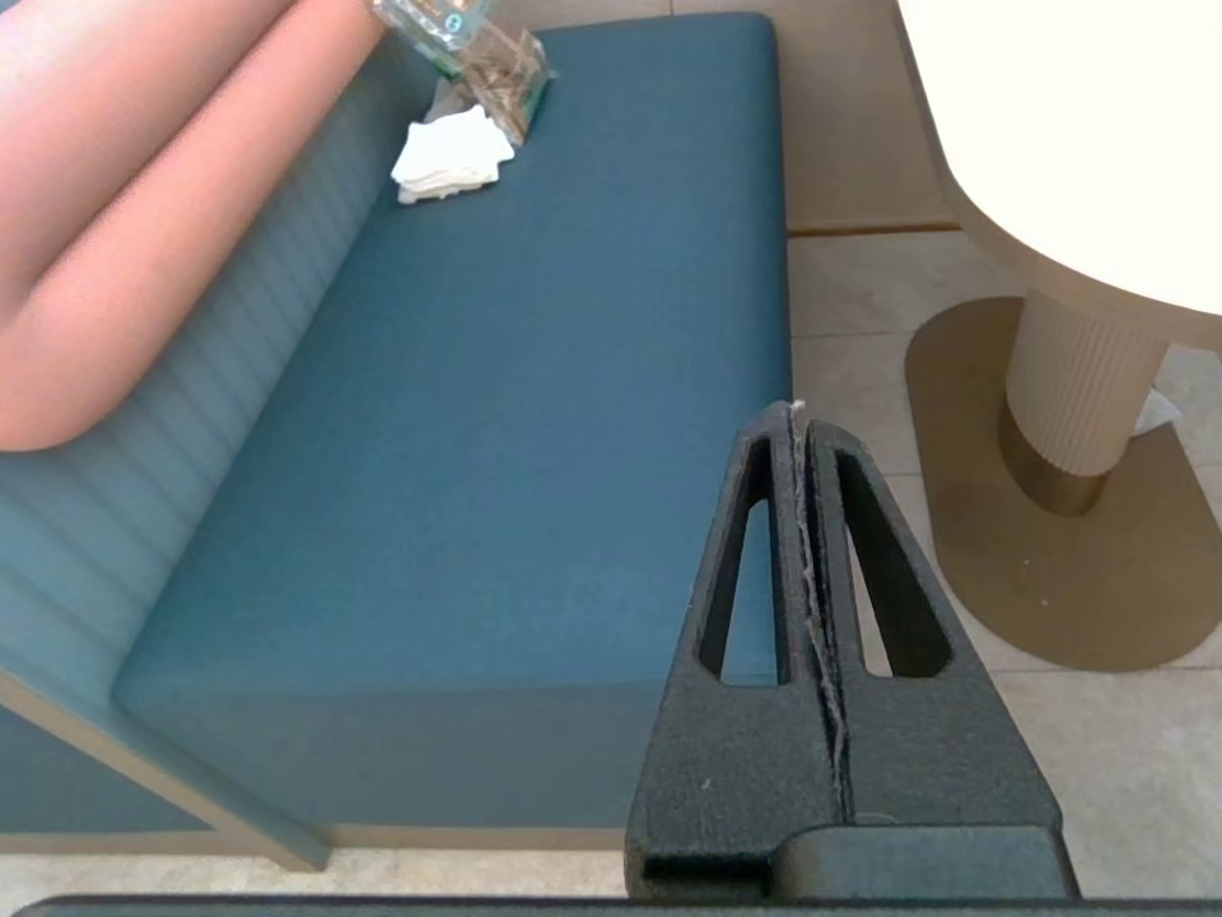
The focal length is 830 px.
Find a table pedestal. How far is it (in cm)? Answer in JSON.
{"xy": [1078, 395], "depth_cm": 103.6}
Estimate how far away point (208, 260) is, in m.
0.69
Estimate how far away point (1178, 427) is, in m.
1.29
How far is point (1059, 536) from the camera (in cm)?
116.6
